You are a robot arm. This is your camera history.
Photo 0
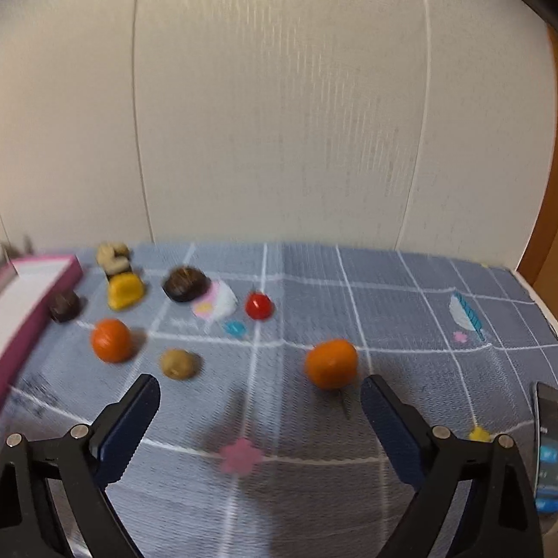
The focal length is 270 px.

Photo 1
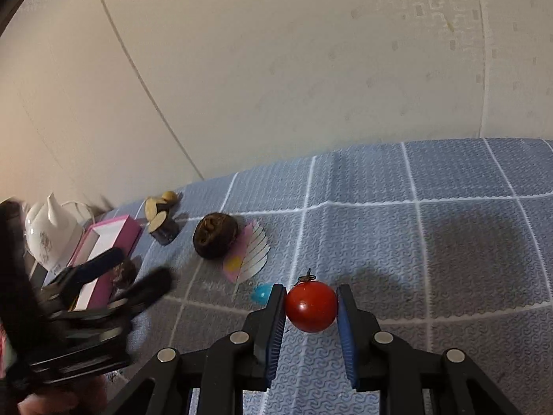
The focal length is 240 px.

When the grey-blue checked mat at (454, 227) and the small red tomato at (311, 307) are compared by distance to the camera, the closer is the small red tomato.
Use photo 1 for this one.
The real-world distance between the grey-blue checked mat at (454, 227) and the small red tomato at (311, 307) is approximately 6 inches.
